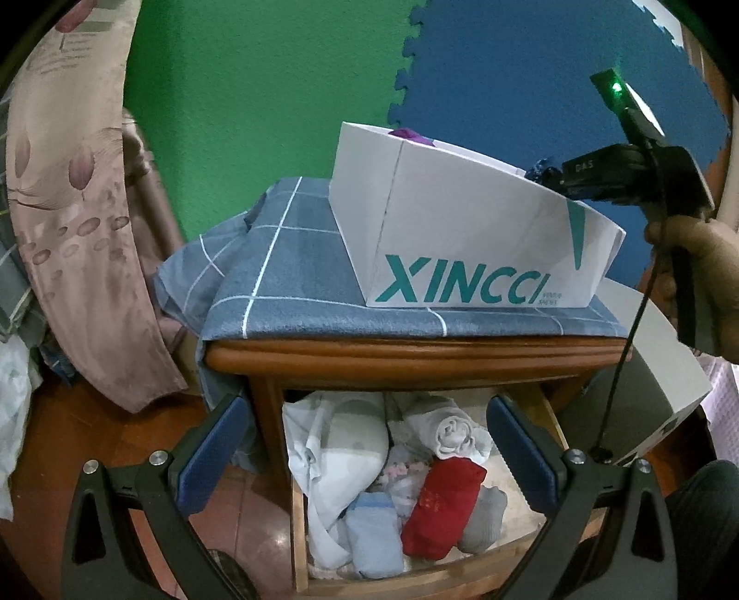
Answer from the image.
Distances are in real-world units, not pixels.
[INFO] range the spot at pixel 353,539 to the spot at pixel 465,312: 23.5cm
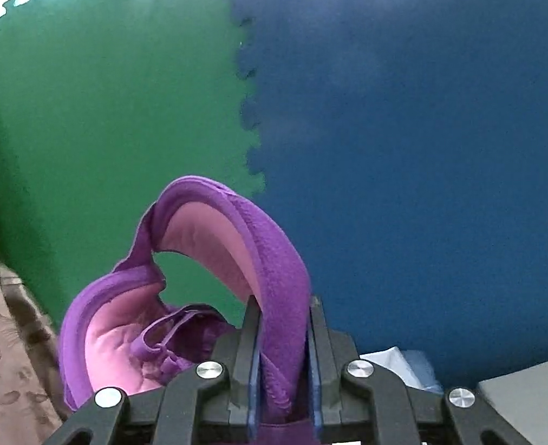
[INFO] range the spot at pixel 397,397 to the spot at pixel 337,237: 40.1cm
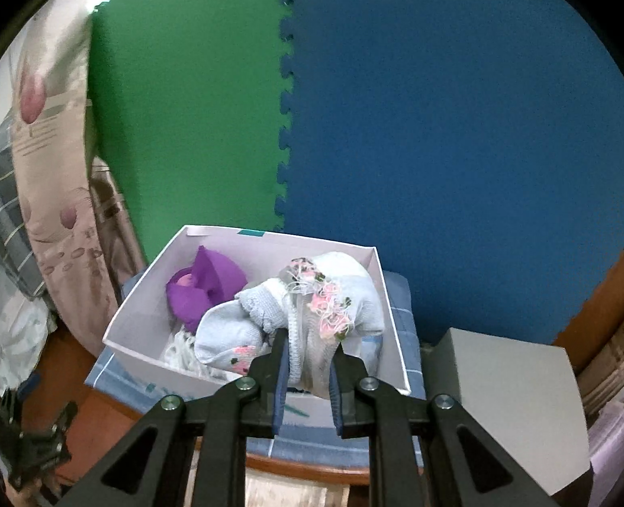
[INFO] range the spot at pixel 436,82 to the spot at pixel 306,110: 23.3cm
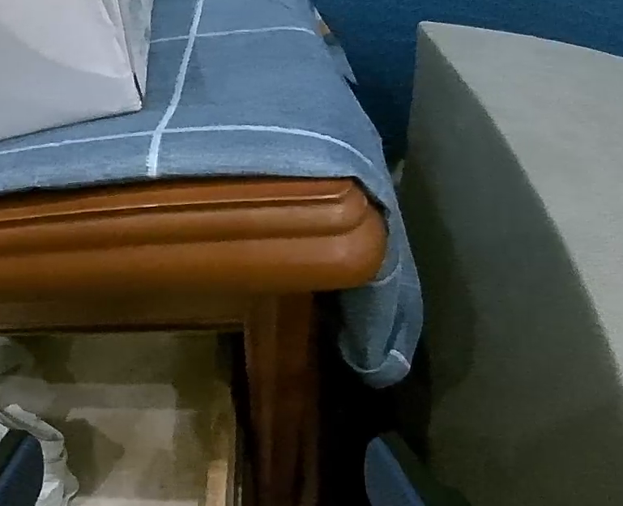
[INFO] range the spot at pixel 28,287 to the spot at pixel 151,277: 4.2cm
